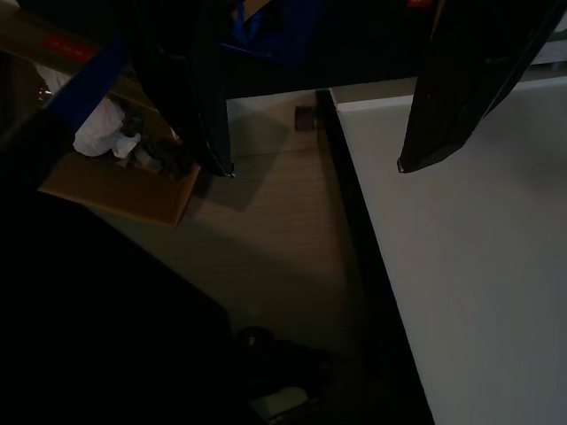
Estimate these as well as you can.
Q: Compute the norm of the vector from point (533, 399) to point (212, 144). (in mm) Reply in plain English.
A: That's roughly 391 mm.
Q: Depth check: which is nearer the camera, point (477, 370) or point (364, 144)? Reply in plain English.
A: Should be point (477, 370).
Q: Which one is less deep in the scene, point (253, 106) or point (533, 399)? Reply in plain English.
A: Point (533, 399), by the look of it.
